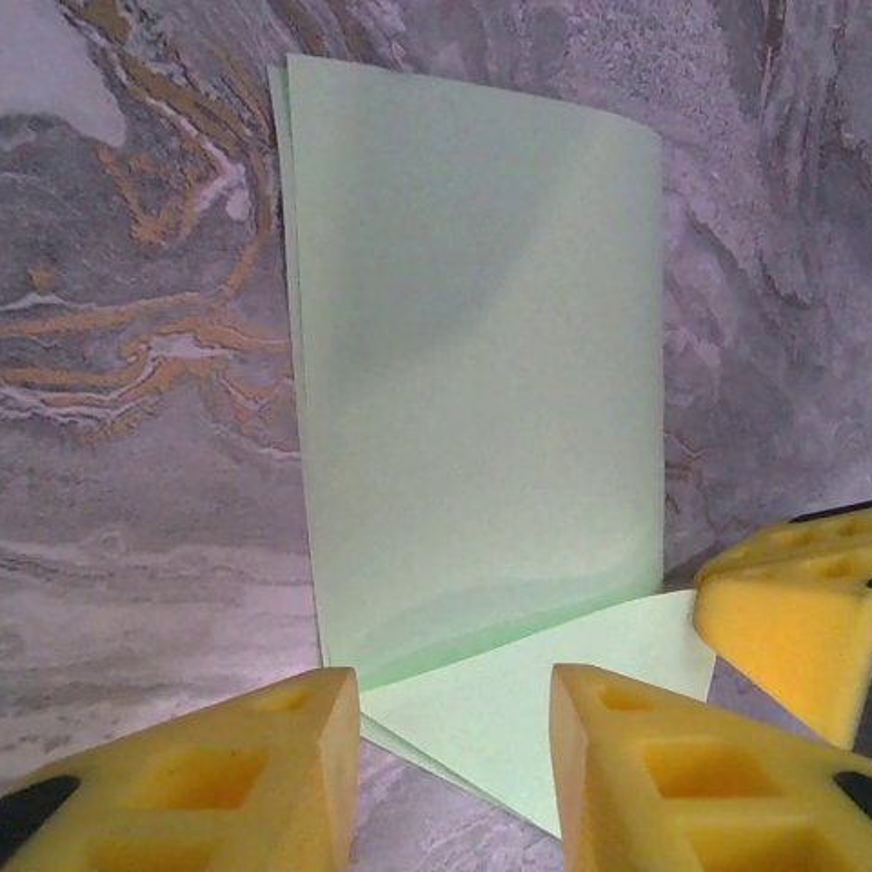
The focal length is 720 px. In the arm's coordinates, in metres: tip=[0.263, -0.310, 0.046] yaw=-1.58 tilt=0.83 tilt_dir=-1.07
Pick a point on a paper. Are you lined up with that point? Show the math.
Paper: at (475, 227)
Where the gripper would land if lowered vertically: (318, 642)
Offset right in the image: about 0.032 m
Offset up in the image: about 0.070 m
Image right, in the arm's axes = (cos(yaw), sin(yaw)) = (cos(-1.58), sin(-1.58)) = (-0.009, -1.000)
Image up, in the arm's axes = (-sin(yaw), cos(yaw)) = (1.000, -0.009)
Move = offset right * image right + offset up * image up = 0.032 * (-0.009, -1.000) + 0.070 * (1.000, -0.009) = (0.070, -0.033) m
Target = tip + move = (0.263, -0.310) + (0.070, -0.033) = (0.333, -0.343) m
Distance to move = sqrt(0.070^2 + (-0.033)^2) = 0.077 m
Lined up (within 0.02 m)? 0.077 >= 0.02, so no
